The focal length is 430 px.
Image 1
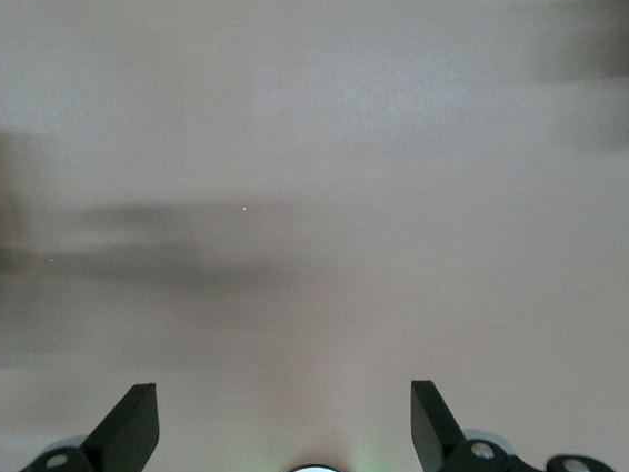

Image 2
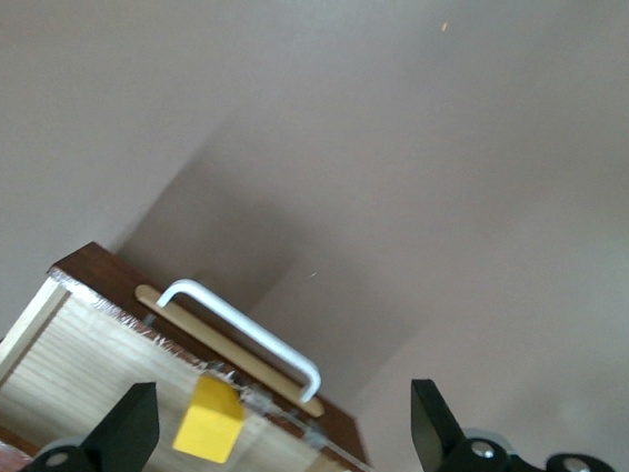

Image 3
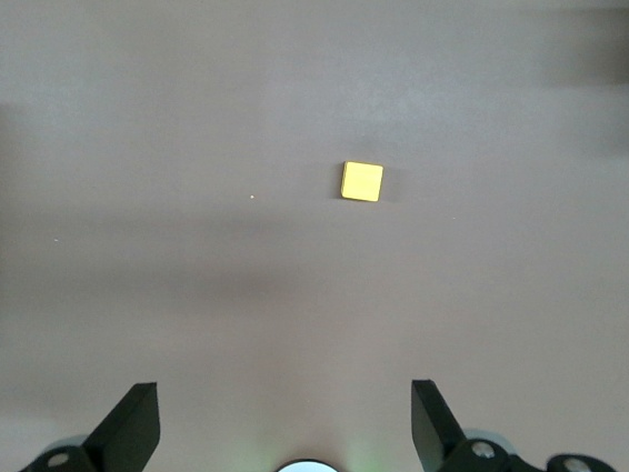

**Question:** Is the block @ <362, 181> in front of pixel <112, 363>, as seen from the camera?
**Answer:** yes

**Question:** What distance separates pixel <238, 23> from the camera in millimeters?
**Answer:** 599 mm

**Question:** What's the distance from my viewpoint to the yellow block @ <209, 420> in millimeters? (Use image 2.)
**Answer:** 375 mm

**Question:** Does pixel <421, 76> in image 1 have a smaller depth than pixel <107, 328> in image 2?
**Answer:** no

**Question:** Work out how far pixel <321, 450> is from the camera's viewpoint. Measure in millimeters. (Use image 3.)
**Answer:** 734 mm

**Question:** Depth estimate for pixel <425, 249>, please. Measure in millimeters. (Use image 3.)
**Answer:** 658 mm

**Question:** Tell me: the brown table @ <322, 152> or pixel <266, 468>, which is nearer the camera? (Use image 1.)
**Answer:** the brown table @ <322, 152>

